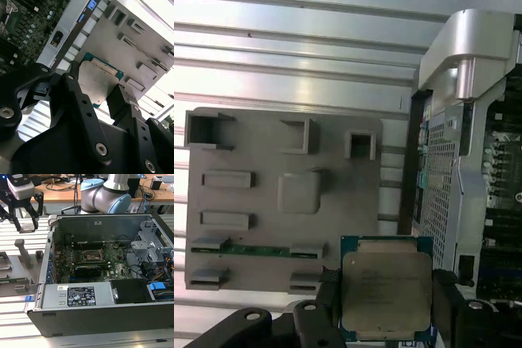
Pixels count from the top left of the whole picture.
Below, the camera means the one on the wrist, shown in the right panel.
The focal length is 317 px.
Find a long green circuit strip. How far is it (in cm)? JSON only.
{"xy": [249, 249], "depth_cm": 35.1}
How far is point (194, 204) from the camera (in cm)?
35.5
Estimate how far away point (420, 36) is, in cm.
36.8
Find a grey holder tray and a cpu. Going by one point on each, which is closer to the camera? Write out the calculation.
Grey holder tray: at (264, 158), depth: about 35.7 cm
Cpu: at (386, 292), depth: about 14.9 cm
Depths: 14.9 < 35.7
Closer to the camera: cpu
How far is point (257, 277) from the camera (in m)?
0.362
